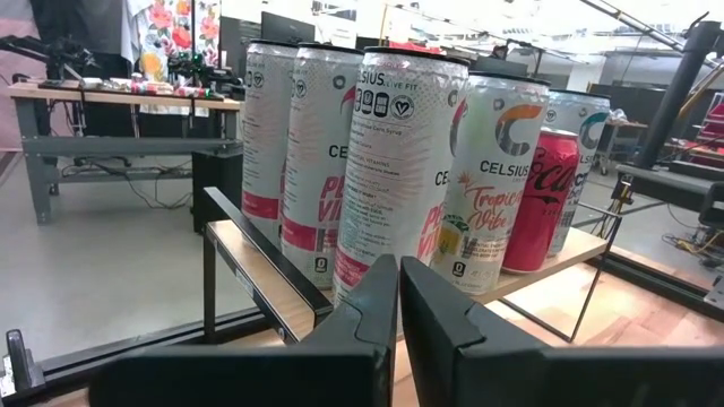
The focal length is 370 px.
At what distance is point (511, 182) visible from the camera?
241 mm

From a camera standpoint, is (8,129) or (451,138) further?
(8,129)

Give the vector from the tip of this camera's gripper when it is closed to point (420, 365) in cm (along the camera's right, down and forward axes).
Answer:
(0.2, 1.6, -2.8)

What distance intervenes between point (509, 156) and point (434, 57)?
93mm

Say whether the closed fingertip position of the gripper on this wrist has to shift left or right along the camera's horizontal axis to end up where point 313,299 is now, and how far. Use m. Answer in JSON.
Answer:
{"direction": "left", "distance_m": 0.042}

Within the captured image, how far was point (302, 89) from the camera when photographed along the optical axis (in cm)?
21.3

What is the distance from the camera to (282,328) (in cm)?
22.4

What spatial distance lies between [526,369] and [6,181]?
3.89 m

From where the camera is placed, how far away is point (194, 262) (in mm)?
2079

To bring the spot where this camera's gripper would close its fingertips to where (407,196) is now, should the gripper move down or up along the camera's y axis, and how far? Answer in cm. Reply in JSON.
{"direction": "up", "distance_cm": 2.5}

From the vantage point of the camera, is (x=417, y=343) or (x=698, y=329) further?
(x=698, y=329)

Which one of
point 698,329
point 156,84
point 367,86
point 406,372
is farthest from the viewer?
point 156,84

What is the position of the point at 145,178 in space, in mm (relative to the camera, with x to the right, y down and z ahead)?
(-1535, -201, 2540)

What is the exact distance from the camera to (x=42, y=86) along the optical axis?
2100 millimetres

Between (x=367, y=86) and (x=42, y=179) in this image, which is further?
(x=42, y=179)

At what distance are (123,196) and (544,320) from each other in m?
3.13

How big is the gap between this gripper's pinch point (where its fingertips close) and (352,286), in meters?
0.11

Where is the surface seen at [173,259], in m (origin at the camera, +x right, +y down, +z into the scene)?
(-1.091, 0.300, 2.076)

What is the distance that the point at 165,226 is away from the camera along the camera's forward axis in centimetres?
242.3

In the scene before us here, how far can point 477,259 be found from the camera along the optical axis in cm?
25.7

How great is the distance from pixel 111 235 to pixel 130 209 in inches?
16.34

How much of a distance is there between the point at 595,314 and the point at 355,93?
545 millimetres

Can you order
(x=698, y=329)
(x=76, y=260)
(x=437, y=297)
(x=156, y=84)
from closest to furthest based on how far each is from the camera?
(x=437, y=297)
(x=698, y=329)
(x=76, y=260)
(x=156, y=84)

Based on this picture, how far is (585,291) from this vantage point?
613mm

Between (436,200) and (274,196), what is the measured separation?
5.09 inches

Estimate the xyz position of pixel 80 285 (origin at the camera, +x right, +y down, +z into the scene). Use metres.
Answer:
(-1.376, 0.381, 1.753)

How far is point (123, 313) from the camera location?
5.283 ft
